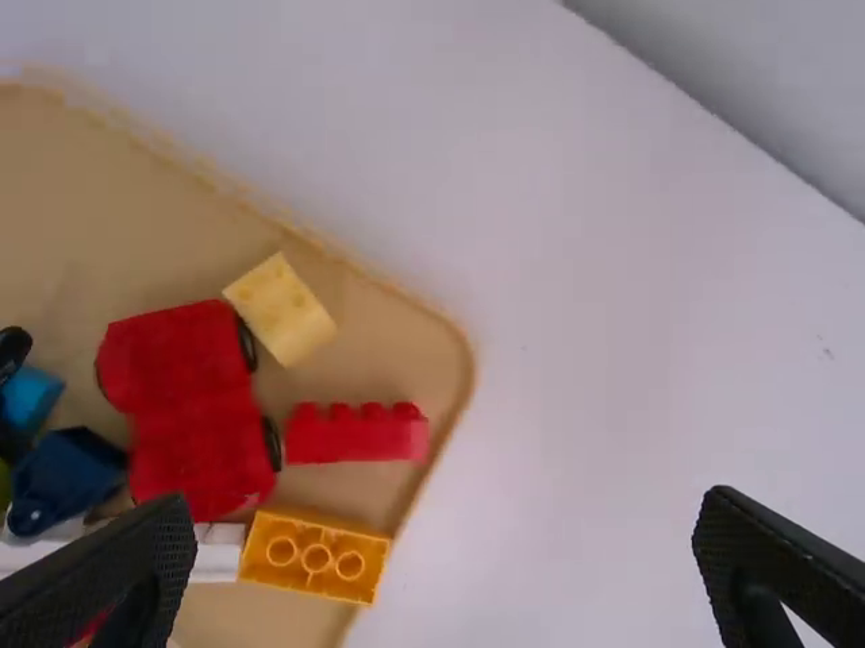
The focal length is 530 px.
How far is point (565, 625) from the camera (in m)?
0.29
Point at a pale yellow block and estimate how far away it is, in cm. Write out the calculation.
Position in the image: (280, 308)
Edges: (250, 270), (312, 351)
Apparent size = √((312 − 250)² + (351 − 270)²) = 102 px
Physical size ≈ 4.9 cm
Distance from the camera = focal length × physical size / apparent size = 530 × 4.9 / 102 = 25.5 cm
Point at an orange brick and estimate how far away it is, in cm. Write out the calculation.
Position in the image: (315, 556)
Edges: (245, 541), (382, 569)
Apparent size = √((382 − 245)² + (569 − 541)²) = 140 px
Physical size ≈ 6.5 cm
Distance from the camera = focal length × physical size / apparent size = 530 × 6.5 / 140 = 24.6 cm
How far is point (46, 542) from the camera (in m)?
0.21
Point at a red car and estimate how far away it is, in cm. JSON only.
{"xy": [189, 407], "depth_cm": 22.6}
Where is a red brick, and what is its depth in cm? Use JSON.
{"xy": [358, 435], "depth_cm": 24.0}
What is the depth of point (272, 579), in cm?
23.8
